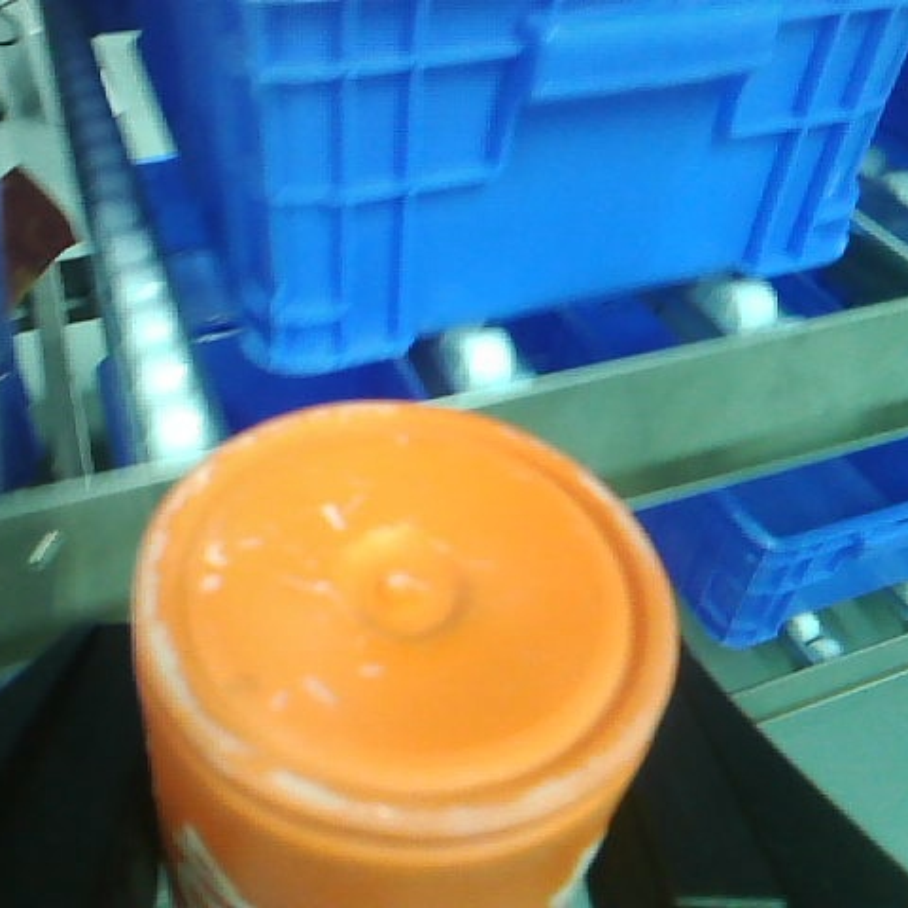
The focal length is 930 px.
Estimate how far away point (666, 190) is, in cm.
43.2
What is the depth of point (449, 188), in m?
0.396
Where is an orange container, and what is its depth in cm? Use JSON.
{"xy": [405, 623], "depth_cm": 8.0}
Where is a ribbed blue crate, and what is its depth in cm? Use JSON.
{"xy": [419, 169], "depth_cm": 38.5}
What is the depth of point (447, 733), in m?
0.074
